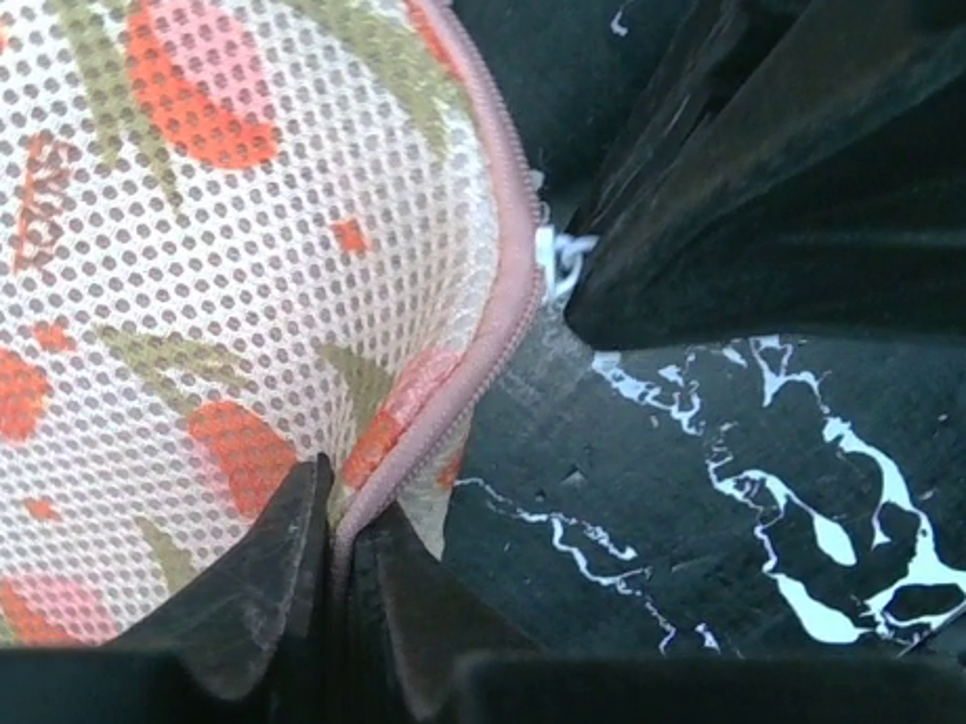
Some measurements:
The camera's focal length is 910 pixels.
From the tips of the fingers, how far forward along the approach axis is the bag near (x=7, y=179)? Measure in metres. Around 0.034 m forward.
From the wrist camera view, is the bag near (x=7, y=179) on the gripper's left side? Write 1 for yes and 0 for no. 1
